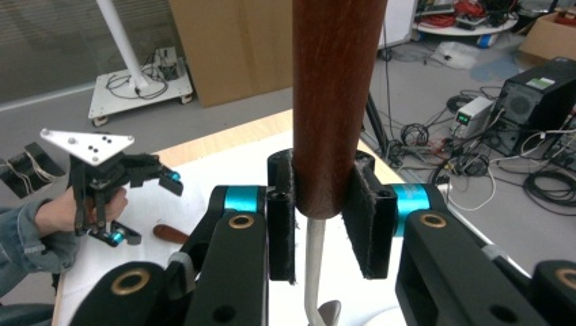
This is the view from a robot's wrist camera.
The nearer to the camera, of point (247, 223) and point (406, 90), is point (247, 223).
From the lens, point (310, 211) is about 10.3 centimeters away.
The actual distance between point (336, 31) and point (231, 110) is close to 191.6 centimeters.
